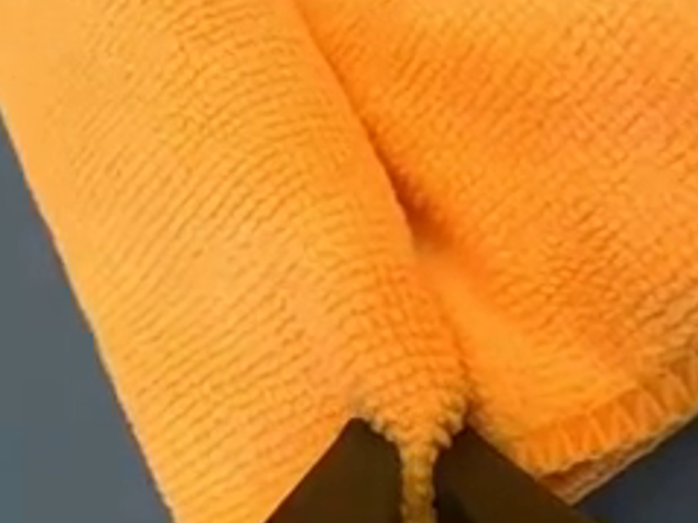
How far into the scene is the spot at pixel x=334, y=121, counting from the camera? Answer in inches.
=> Around 5.0 in.
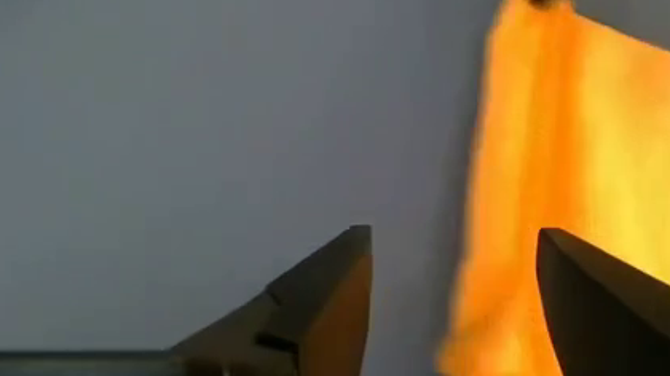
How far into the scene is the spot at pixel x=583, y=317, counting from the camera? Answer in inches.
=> Around 3.1 in.
